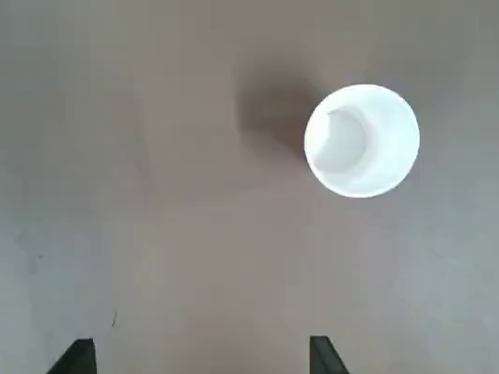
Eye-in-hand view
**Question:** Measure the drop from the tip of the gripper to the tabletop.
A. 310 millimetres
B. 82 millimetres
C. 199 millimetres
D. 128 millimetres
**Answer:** C

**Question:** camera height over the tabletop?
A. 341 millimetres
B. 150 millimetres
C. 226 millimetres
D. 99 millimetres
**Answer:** A

